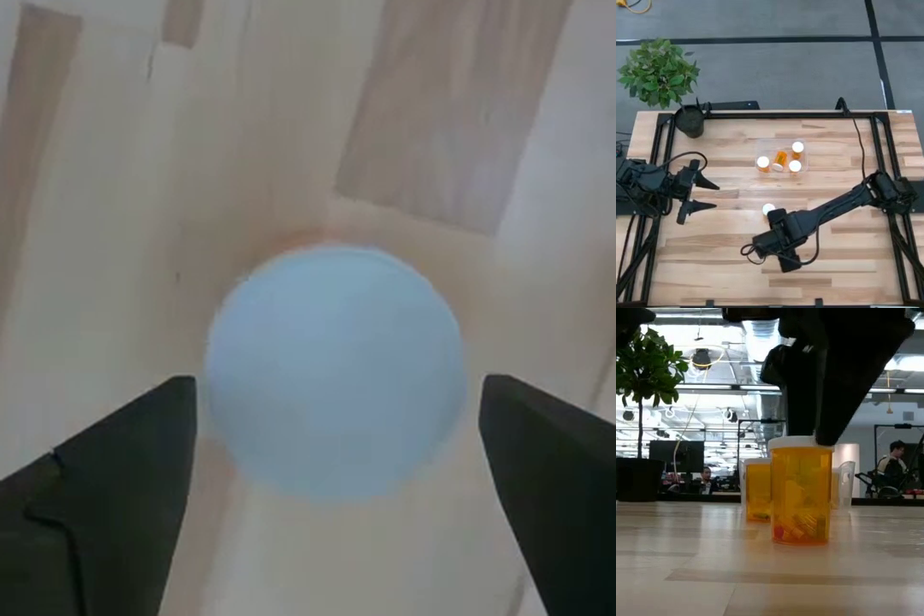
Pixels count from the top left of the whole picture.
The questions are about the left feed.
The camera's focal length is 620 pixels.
Shift the hand to face the white cap at (x=333, y=370): how much over and up or down? Answer: Left by 0.2 centimeters and up by 0.6 centimeters
